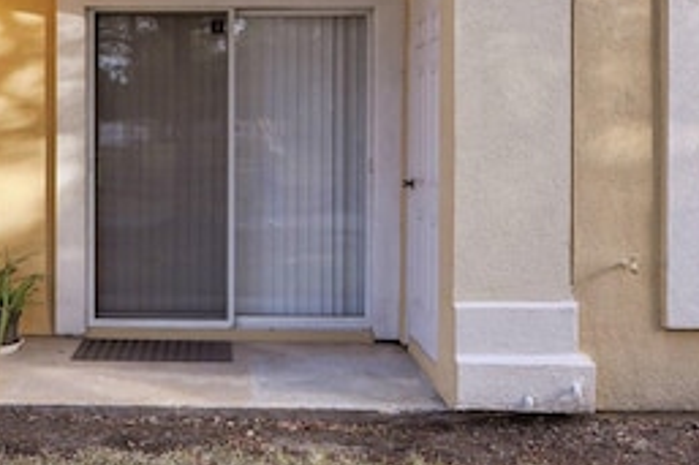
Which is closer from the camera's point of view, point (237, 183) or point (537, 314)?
point (537, 314)

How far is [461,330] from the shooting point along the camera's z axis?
519cm

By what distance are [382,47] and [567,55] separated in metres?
1.74

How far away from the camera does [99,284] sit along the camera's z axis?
22.1 ft

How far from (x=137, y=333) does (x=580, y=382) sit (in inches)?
118

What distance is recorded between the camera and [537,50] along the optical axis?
5099 millimetres

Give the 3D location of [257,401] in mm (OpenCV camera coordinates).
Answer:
(-514, 895, 5415)

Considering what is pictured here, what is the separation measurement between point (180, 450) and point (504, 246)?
1908 millimetres

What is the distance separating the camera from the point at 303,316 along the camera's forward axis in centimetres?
694

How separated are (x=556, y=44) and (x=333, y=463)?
7.71 feet

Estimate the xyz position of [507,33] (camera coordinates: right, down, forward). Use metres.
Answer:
(0.80, -1.03, 5.08)

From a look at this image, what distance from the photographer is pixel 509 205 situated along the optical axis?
517cm

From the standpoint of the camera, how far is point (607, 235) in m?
5.24

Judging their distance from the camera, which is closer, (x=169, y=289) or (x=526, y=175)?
(x=526, y=175)

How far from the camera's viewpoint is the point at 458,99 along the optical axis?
511 centimetres

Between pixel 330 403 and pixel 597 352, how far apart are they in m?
1.40

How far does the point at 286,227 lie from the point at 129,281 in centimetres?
116

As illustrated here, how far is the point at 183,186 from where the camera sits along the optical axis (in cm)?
675

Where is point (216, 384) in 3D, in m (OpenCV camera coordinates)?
(-0.77, 0.85, 5.65)

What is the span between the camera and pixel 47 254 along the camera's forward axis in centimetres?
658
